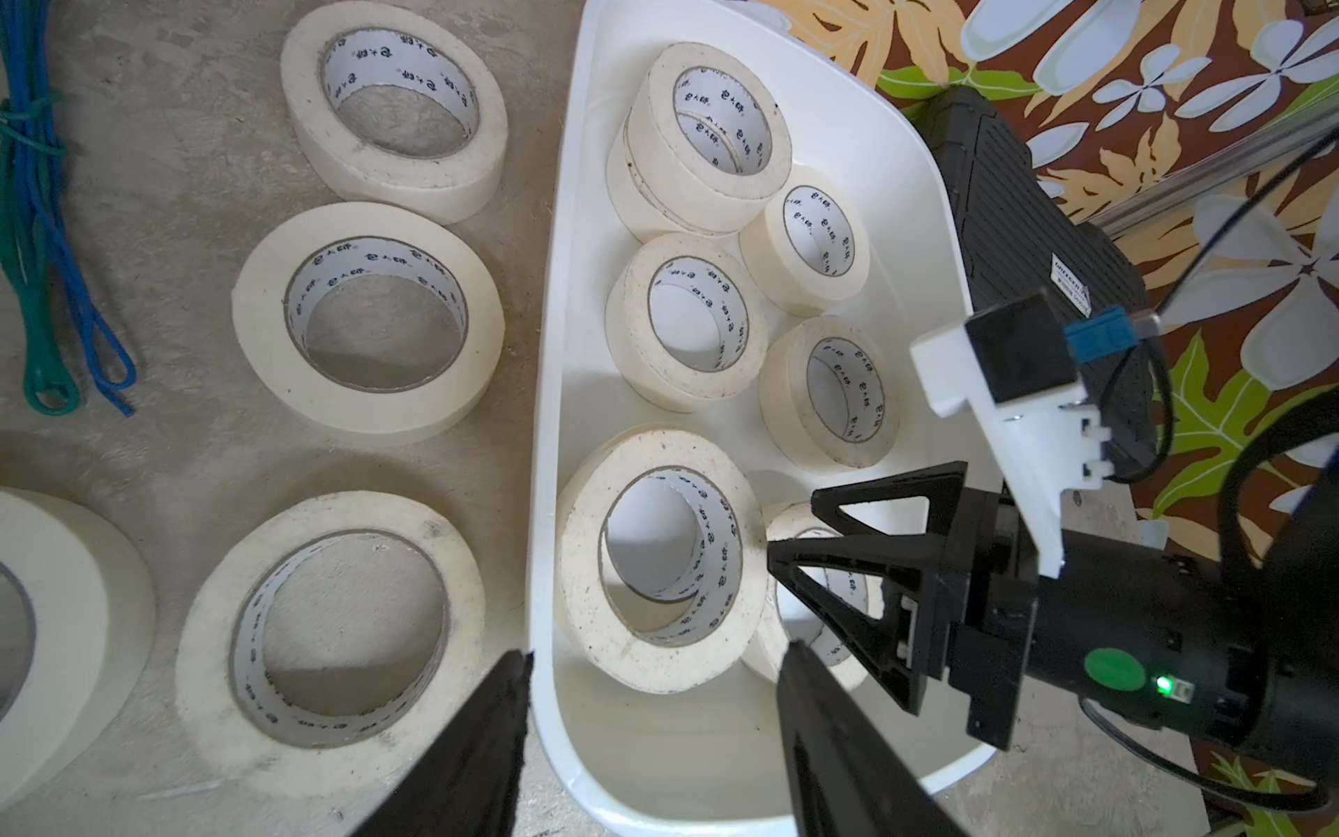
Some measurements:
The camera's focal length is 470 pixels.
Q: If the two objects were slid sideways until they lined up along the camera's line of sight, which would block the other from view, the top roll at (708, 134) or the larger-looking roll at (272, 745)?
A: the larger-looking roll
Q: With image x growing to the right, if the target is the larger-looking roll at (272, 745) and the gripper is at the art tape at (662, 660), is the error (target x minus gripper x) negative or positive?
A: negative
Q: Suppose a cable pulls the larger-looking roll at (272, 745) and the top roll at (708, 134) toward the lens at the same speed. Does the larger-looking roll at (272, 745) arrive first?
A: yes
Q: If this image were rotated 180 degrees, on which side of the art tape would the larger-looking roll at (272, 745) be, right or left?
A: right
